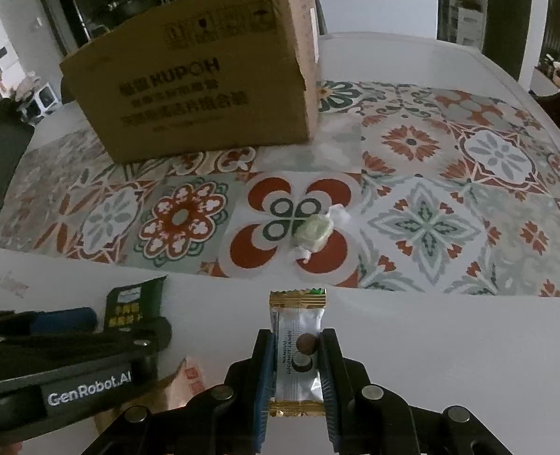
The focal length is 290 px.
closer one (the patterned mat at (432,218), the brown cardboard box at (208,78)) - The patterned mat.
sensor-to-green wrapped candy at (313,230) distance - 17.5 cm.
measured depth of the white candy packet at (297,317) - 12.1 cm.
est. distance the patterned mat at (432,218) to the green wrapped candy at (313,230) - 8.4 cm.
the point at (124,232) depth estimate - 22.7 cm.
